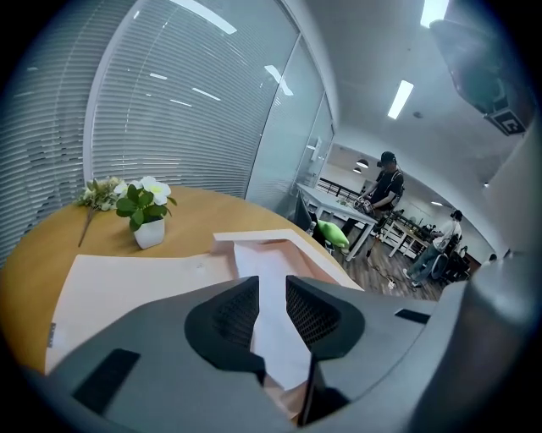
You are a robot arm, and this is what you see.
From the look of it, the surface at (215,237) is 24.6 centimeters from the camera.
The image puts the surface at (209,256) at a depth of 25.3 centimeters.
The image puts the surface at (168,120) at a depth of 45.9 centimeters.
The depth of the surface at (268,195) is 171.1 centimeters.
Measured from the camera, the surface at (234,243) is 26.1 centimeters away.
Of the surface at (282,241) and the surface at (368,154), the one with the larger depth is the surface at (368,154).
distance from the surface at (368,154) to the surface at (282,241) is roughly 443.3 centimeters
